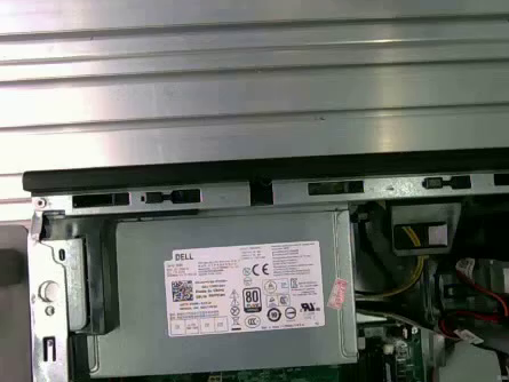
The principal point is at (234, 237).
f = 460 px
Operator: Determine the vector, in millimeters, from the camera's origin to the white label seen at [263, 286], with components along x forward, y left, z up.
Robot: (228, -14, -25)
